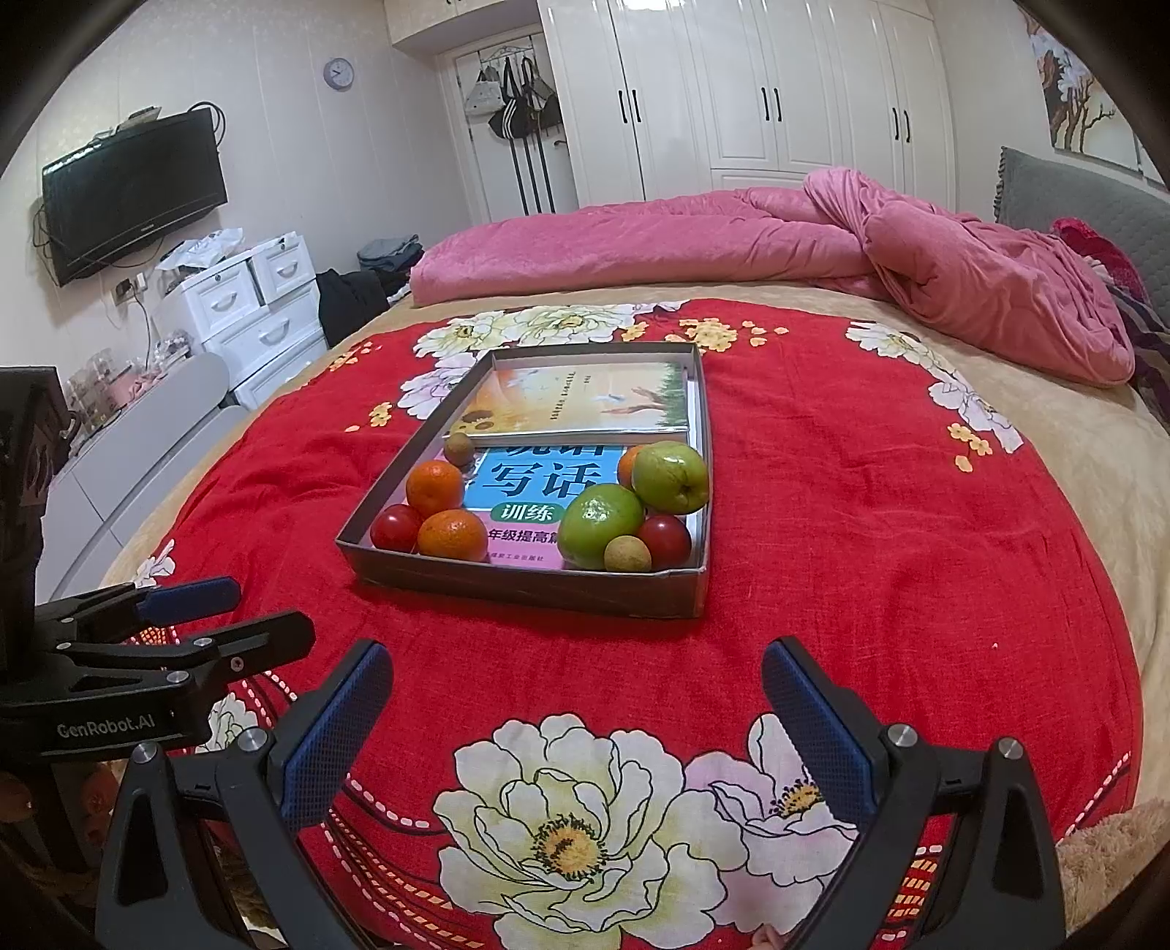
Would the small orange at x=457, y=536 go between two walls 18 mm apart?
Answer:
No.
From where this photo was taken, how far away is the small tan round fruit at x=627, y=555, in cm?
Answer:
21.5 cm.
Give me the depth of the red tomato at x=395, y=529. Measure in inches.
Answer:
10.0 in.
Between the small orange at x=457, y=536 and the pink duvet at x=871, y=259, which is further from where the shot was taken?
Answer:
The pink duvet.
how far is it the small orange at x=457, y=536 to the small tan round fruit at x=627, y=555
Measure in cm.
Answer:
9.6 cm.
